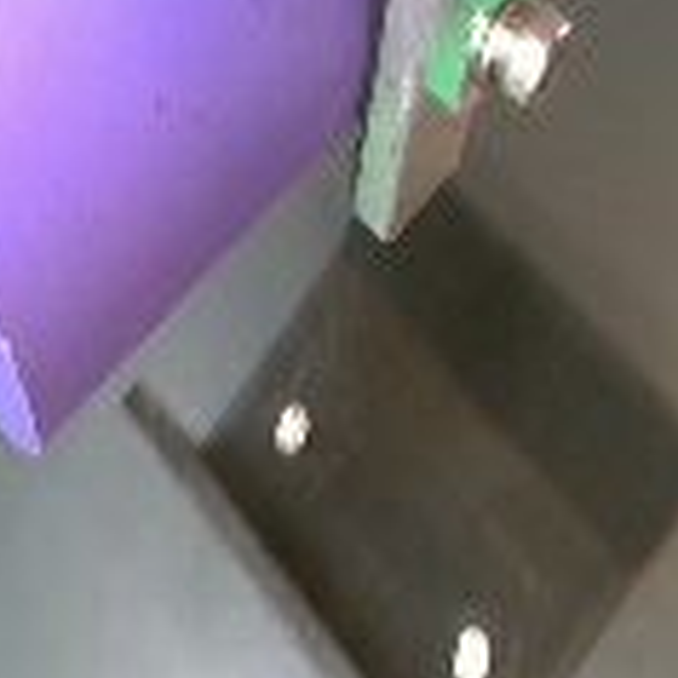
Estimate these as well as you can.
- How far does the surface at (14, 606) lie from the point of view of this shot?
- 310 mm.
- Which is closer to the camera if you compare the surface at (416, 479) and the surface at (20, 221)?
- The surface at (20, 221).
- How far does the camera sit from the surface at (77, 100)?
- 97 mm.
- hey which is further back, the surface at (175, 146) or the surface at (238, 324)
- The surface at (238, 324).
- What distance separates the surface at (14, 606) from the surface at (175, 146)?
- 241 mm.
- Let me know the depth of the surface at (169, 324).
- 325 mm.
